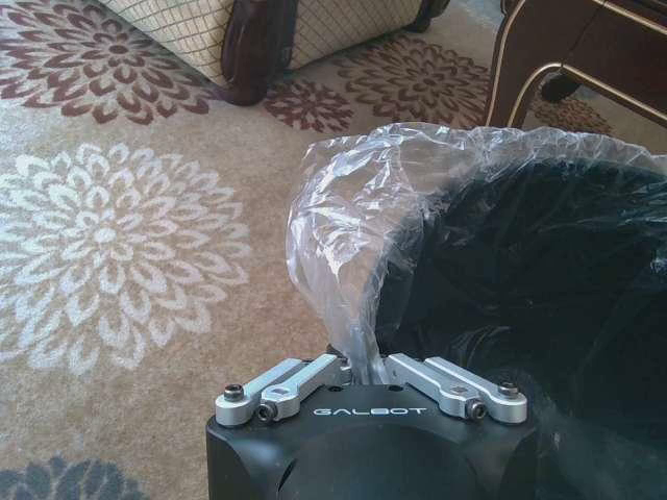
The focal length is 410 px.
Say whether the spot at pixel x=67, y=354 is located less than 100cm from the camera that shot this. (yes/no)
Yes.

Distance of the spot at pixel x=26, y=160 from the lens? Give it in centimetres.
Around 71.3cm.

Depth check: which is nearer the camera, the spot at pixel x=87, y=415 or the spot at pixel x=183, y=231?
The spot at pixel x=87, y=415.

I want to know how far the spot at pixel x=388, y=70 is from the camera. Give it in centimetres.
Around 122.9cm.

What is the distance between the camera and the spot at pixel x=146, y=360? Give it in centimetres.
Around 54.7cm.

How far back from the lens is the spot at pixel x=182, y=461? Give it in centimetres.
Around 48.3cm.

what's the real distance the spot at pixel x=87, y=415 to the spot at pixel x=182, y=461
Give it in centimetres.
Around 13.0cm.

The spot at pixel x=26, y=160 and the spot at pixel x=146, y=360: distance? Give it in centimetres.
Around 45.3cm.

